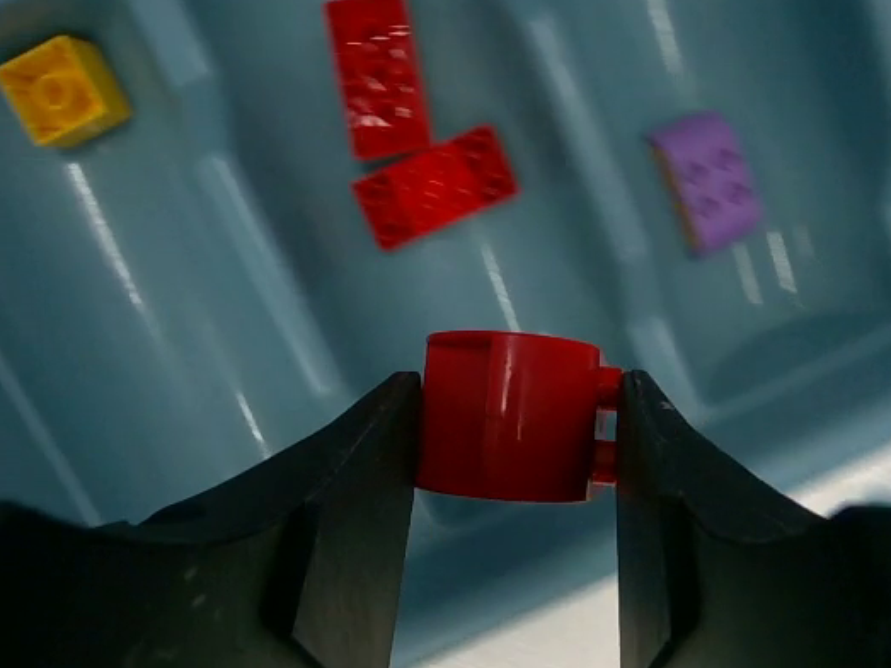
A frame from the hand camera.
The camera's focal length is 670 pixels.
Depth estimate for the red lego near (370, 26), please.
0.264 m.
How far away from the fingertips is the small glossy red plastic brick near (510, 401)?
0.022 m.
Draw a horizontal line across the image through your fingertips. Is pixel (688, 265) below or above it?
Above.
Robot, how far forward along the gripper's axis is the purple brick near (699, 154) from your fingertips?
0.156 m.
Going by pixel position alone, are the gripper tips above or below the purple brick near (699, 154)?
Below.
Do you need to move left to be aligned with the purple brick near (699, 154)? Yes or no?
No.
